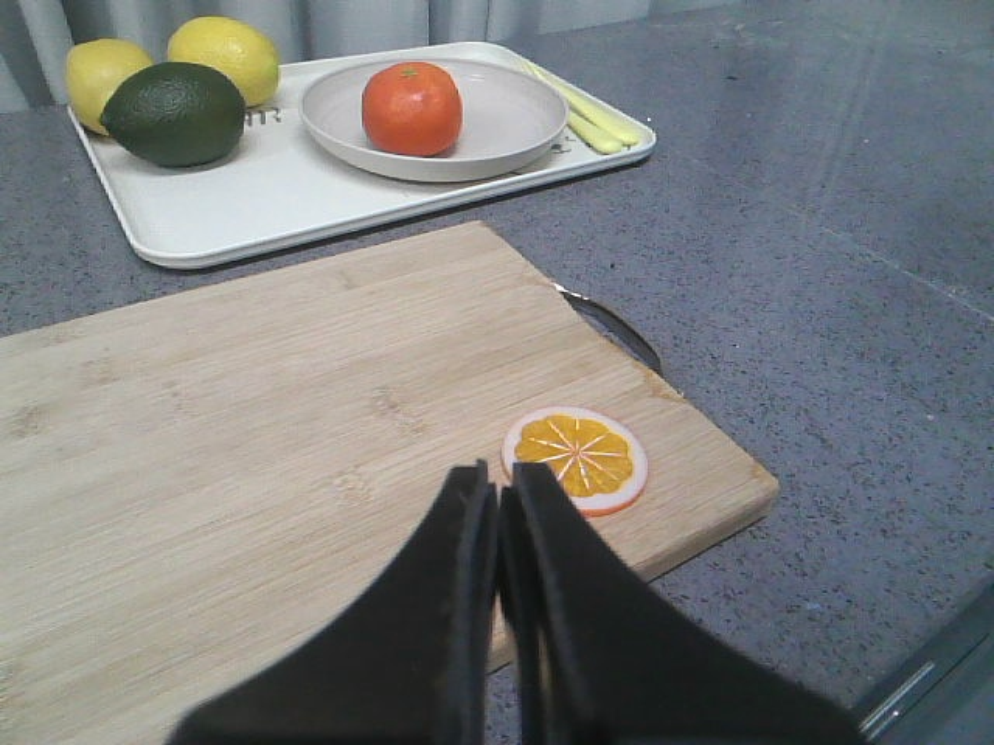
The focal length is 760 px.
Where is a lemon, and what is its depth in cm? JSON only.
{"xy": [222, 42], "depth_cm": 55.6}
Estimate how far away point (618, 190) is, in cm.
53.9
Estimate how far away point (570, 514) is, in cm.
10.5
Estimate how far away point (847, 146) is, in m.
0.62
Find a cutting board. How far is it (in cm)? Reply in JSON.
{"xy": [225, 450], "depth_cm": 30.5}
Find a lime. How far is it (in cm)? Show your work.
Position in the image: (174, 115)
Edges: (173, 62), (173, 166)
Apparent span = 166 − 62 = 104 px
True span ≈ 6.5 cm
Distance from the camera = focal length × true span / apparent span = 760 × 6.5 / 104 = 47.5 cm
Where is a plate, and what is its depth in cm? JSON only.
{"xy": [516, 115], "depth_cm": 62.0}
